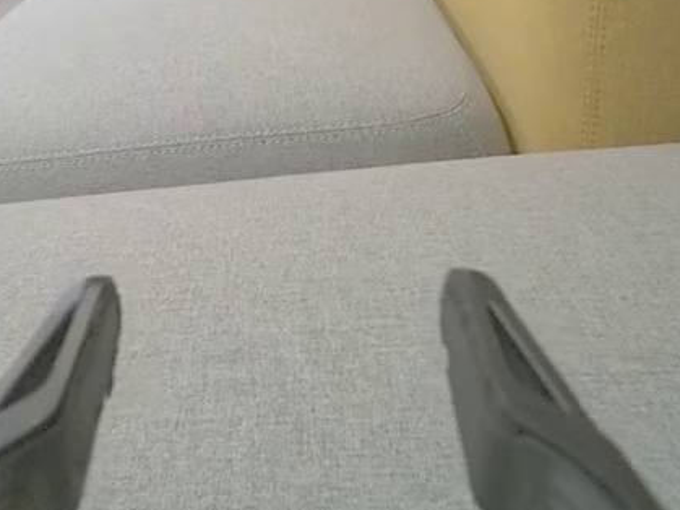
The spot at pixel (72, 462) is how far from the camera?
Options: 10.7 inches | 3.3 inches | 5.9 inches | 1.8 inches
3.3 inches
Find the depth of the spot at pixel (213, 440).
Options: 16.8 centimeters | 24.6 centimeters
24.6 centimeters
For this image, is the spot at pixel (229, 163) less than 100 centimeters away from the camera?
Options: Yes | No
Yes
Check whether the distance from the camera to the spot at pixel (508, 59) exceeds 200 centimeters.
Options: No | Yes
No
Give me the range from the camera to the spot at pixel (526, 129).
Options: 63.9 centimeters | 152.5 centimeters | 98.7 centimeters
63.9 centimeters
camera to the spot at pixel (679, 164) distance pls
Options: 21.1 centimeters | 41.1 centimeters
41.1 centimeters
